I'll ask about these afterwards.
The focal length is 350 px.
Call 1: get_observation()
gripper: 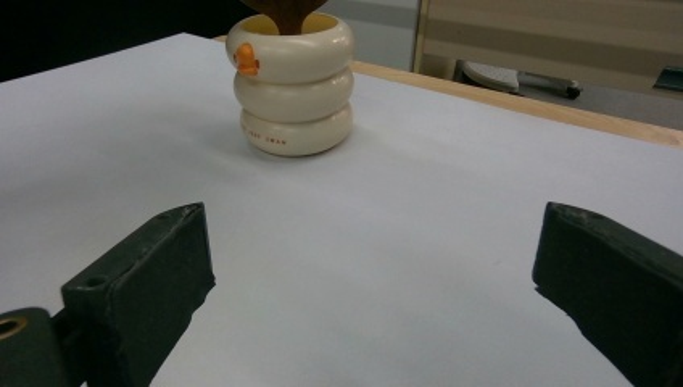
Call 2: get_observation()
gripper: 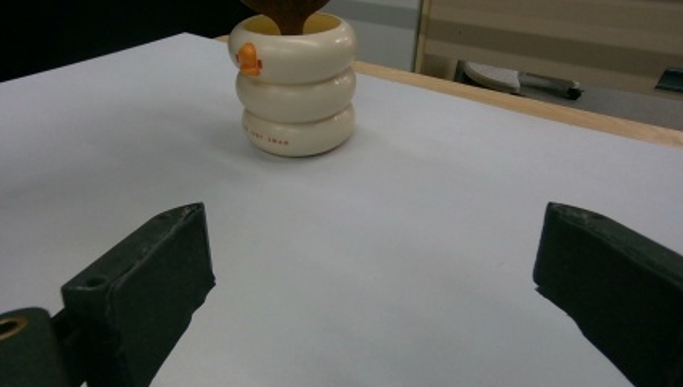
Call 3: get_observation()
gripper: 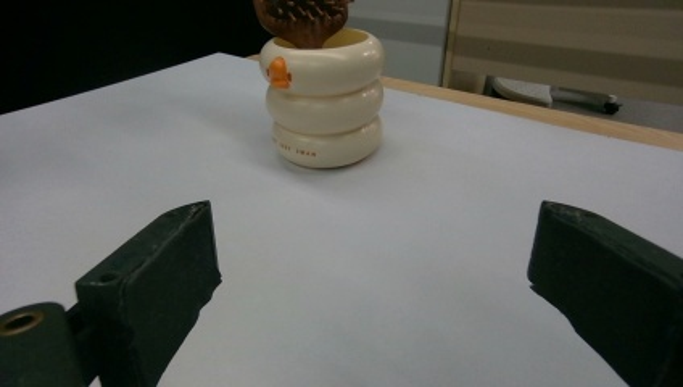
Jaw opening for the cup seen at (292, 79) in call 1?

3.8 inches

